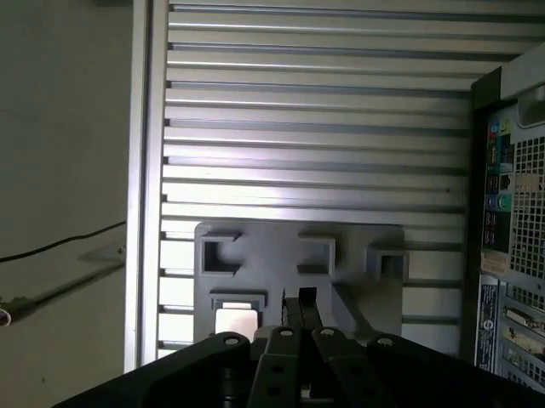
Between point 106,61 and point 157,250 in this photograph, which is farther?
point 106,61

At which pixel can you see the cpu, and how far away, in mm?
(237, 320), 336 mm

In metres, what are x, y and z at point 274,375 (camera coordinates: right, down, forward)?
(0.000, 0.042, 0.084)

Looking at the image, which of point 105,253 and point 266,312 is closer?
point 266,312

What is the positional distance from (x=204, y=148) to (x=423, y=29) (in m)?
0.256

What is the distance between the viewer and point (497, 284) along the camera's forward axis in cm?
33.1

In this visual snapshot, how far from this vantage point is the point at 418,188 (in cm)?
34.8

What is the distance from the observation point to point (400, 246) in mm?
348

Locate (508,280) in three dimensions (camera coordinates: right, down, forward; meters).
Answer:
(0.206, 0.064, 0.291)

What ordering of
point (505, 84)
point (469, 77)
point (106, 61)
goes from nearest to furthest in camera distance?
point (505, 84)
point (469, 77)
point (106, 61)

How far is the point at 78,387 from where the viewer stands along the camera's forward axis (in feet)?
3.959

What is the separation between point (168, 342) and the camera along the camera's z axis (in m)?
0.363

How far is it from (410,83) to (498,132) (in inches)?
3.78

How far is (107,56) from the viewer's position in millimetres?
1154

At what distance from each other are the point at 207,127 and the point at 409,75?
215 millimetres

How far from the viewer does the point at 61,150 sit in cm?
116.4

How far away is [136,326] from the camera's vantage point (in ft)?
1.179

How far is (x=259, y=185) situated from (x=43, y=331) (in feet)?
4.150
